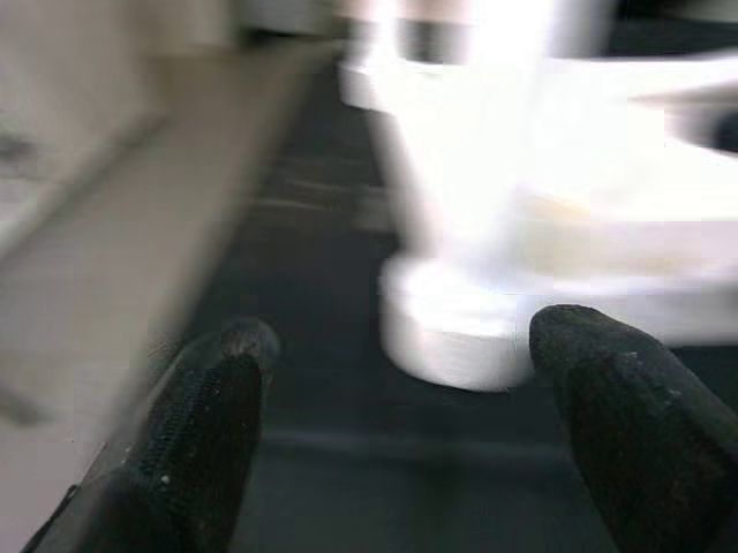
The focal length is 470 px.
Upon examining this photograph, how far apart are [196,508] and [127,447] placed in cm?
1.2

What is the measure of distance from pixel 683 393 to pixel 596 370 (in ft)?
0.04

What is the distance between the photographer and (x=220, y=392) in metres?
0.07

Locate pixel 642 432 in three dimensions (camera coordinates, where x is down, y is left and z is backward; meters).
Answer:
(0.022, -0.039, -0.066)

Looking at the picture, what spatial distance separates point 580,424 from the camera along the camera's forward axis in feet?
0.26

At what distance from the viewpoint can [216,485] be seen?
6.7 cm

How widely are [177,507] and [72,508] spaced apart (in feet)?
0.04

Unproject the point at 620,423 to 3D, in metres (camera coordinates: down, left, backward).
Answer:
(0.022, -0.038, -0.070)

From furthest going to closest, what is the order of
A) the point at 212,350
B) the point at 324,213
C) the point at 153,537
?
the point at 324,213 → the point at 212,350 → the point at 153,537

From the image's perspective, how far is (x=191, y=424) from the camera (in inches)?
2.56

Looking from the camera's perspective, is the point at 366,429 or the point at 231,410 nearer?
the point at 231,410

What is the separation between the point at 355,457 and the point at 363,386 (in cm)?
3.5

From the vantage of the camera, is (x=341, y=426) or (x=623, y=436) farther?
(x=341, y=426)

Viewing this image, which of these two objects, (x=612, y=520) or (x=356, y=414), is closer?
(x=612, y=520)

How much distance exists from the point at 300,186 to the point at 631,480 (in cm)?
30.4

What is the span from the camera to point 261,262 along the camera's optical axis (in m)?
0.27

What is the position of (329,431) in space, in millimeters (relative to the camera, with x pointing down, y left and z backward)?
(62, 17, -187)

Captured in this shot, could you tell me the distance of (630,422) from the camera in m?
0.07

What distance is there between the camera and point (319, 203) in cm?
32.4

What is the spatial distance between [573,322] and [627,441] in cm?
2.7

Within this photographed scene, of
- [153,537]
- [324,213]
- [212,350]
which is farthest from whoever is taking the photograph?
[324,213]

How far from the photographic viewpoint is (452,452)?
17.9 centimetres

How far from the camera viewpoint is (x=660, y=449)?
0.206ft
